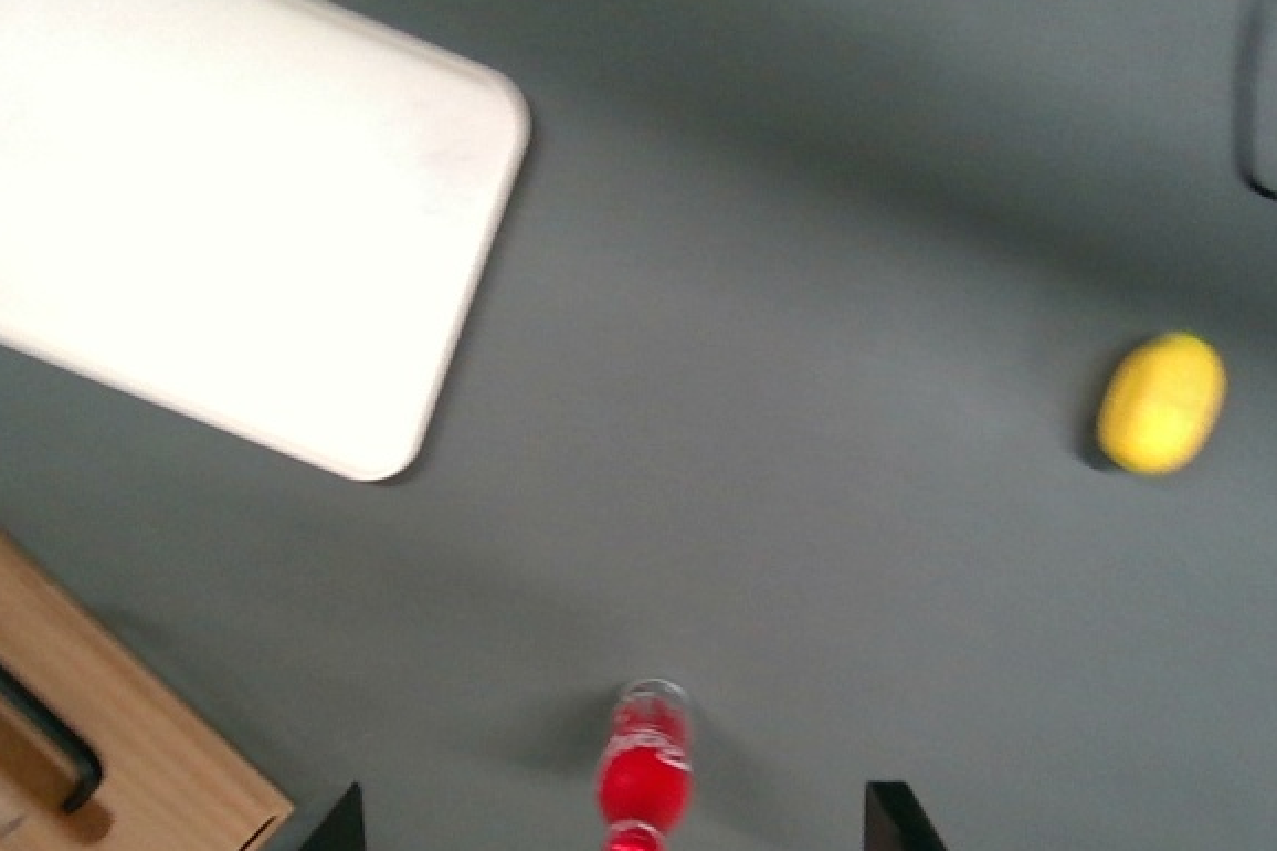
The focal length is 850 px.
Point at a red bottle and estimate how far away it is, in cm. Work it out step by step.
Pixel: (644, 785)
Edge pixels: (597, 785), (692, 785)
Apparent size = 692 - 597 = 95 px
Actual size ~ 5.5 cm
Depth = focal length * actual size / apparent size = 850 * 5.5 / 95 = 49.2 cm
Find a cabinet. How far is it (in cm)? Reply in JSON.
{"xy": [62, 774], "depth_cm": 48.2}
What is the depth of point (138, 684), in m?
0.578
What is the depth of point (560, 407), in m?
0.557
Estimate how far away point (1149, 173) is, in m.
0.523
